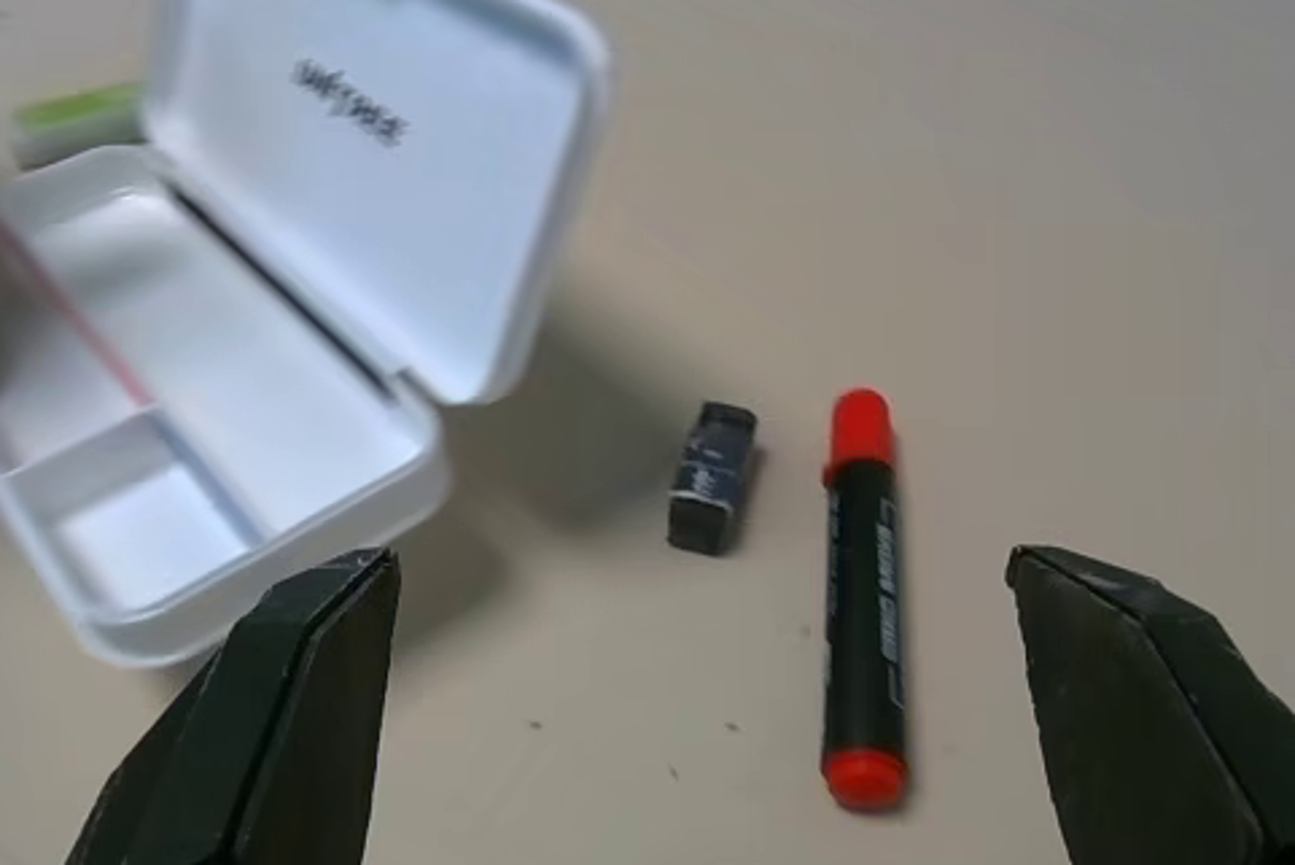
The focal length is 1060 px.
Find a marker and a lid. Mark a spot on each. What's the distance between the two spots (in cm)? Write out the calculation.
Marker: pixel (862, 604), depth ≈ 24.7 cm
Lid: pixel (378, 109), depth ≈ 25.7 cm
Gap in the image plane ≈ 16.6 cm
Depth gap = 25.7 - 24.7 = 1.0 cm
Distance = sqrt(gap in the image plane^2 + depth gap^2) = sqrt(16.6^2 + 1.0^2) = 16.6 cm
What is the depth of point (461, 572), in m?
0.273
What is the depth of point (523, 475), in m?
0.296
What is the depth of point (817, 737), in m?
0.242
